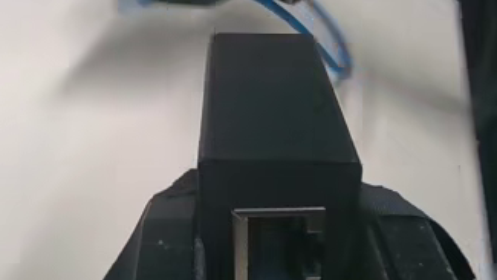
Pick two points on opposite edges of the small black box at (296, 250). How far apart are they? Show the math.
True span ~ 1.8 cm
Edge pixels: (206, 248), (348, 252)
Apparent span = sqrt((348 - 206)**2 + (252 - 248)**2) = 142 px
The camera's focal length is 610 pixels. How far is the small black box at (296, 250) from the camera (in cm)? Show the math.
Distance = focal length * true span / apparent span = 610 * 1.8 / 142 = 7.7 cm
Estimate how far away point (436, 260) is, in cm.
6.9
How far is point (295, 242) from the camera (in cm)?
7.6
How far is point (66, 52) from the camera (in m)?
0.295
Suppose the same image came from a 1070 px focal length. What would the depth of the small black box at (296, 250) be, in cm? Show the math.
Distance = focal length * true span / apparent span = 1070 * 1.8 / 142 = 13.6 cm
